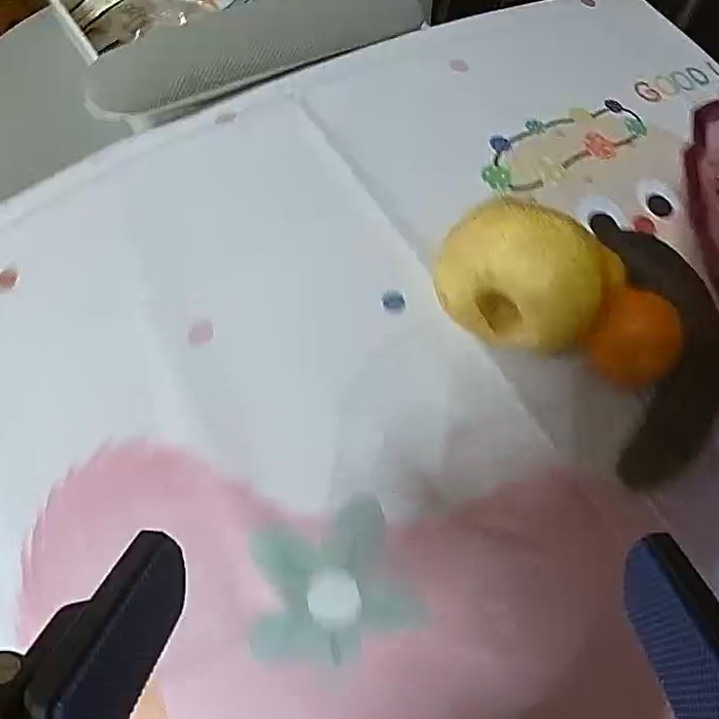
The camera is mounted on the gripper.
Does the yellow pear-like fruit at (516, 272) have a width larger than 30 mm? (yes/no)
Yes.
